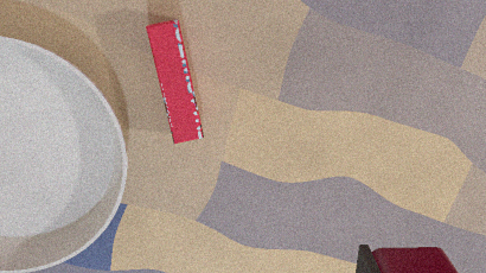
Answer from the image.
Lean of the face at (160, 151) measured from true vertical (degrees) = 90
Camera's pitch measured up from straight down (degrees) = 19
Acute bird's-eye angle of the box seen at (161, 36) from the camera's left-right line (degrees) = 80
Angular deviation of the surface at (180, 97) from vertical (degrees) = 90
